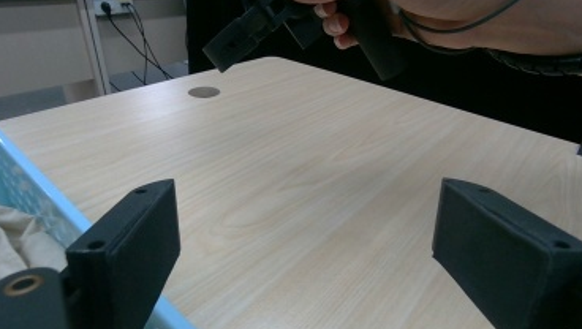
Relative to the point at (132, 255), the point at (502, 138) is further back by 39 centimetres.
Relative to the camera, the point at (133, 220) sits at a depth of 7 centimetres.
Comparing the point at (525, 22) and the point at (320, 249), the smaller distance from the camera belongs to the point at (525, 22).
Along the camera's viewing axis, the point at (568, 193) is 36 centimetres out.
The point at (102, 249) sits 6 centimetres from the camera.
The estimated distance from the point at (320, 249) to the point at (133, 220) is 21 centimetres.
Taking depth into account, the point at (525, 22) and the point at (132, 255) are 25 centimetres apart.
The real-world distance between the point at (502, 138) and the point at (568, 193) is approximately 12 centimetres.
